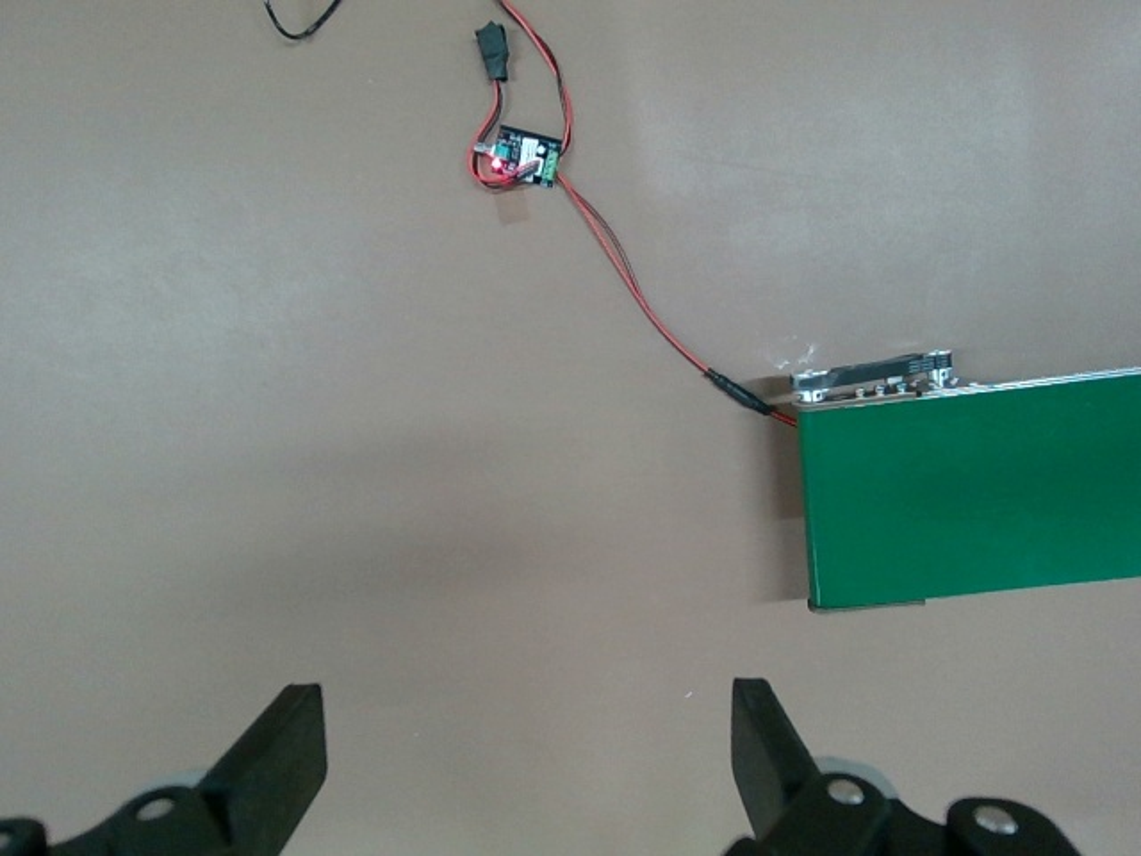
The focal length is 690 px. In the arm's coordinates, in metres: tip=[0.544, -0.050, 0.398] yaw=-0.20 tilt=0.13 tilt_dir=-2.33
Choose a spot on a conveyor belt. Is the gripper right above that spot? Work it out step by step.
Conveyor belt: pixel (972, 482)
Going straight down, the gripper lands at: (598, 412)
Gap right in the image ≈ 0.266 m
Gap up in the image ≈ -0.039 m
Image right, in the arm's axes = (cos(yaw), sin(yaw)) = (cos(-0.20), sin(-0.20)) = (0.980, -0.199)
Image up, in the arm's axes = (-sin(yaw), cos(yaw)) = (0.199, 0.980)
Move = gap right × image right + gap up × image up = 0.266 × (0.980, -0.199) + (-0.039) × (0.199, 0.980) = (0.253, -0.091) m
New position = tip + move = (0.544, -0.050) + (0.253, -0.091) = (0.797, -0.141) m
Length of the move = √(0.253² + (-0.091)²) = 0.269 m
Lined up (within 0.02 m)? 0.269 ≥ 0.02, so no
